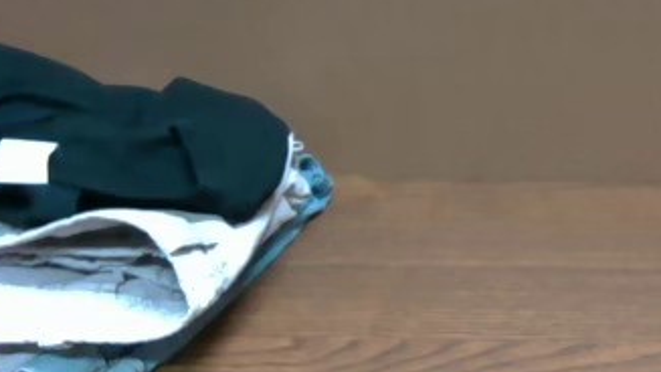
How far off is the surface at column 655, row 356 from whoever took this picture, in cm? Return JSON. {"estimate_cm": 36}
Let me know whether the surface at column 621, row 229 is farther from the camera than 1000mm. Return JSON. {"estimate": false}
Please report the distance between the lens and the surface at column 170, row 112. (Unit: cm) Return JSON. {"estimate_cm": 46}
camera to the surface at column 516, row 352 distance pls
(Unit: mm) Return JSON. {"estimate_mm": 375}
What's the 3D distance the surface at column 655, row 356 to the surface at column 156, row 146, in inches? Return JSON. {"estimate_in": 13}
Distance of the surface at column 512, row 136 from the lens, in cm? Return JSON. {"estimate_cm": 59}
